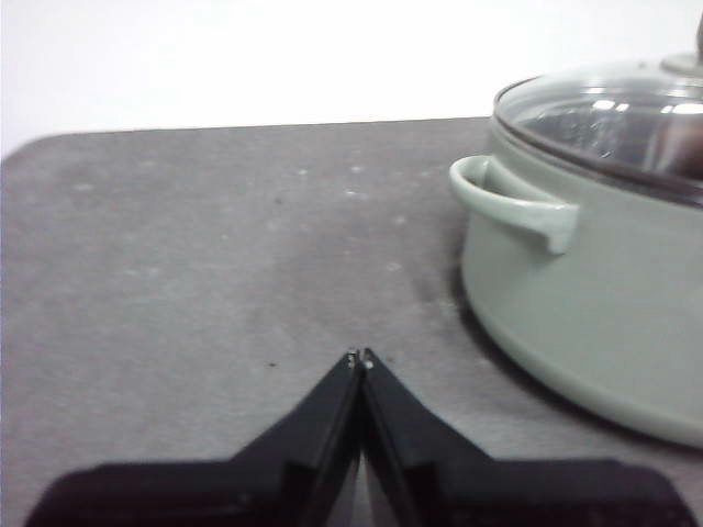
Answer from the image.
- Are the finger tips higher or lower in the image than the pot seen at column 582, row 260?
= lower
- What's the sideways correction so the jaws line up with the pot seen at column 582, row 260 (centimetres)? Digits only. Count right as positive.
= +10.1
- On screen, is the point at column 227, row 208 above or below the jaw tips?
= above
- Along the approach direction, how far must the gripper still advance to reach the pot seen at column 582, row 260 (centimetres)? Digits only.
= 9.9
